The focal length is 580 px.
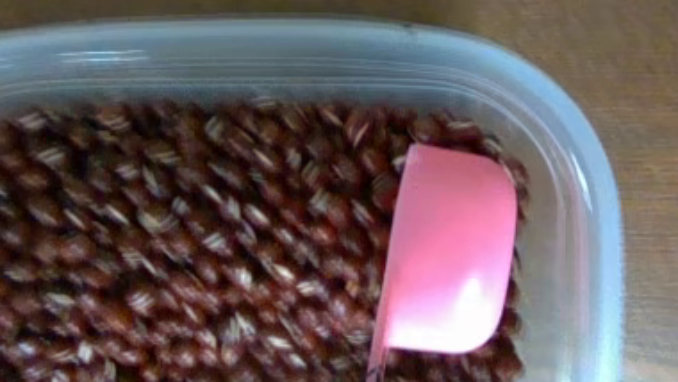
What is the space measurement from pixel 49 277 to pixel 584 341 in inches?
6.13

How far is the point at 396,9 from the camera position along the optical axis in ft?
0.601

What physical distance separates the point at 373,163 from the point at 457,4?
0.235ft

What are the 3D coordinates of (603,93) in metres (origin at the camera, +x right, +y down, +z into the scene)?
(0.084, -0.031, 0.178)

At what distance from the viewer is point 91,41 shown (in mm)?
119

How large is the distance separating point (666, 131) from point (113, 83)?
161mm

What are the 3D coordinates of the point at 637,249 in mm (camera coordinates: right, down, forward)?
(97, 19, 180)

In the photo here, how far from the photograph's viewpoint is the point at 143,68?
0.127 metres

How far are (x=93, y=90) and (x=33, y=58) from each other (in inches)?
0.58

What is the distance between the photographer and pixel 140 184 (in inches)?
5.63

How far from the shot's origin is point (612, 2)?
0.176 m

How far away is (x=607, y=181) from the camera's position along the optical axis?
169 millimetres

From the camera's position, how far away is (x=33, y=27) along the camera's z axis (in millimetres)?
196

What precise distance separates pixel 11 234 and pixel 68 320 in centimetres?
2.4

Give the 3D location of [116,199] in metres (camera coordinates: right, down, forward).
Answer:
(-0.053, 0.002, 0.143)

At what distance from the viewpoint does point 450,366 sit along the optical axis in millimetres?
149

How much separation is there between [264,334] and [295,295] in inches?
0.54

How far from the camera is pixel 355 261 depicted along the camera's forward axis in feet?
0.469

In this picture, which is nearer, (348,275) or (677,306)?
(348,275)

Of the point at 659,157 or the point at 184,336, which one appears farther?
the point at 659,157
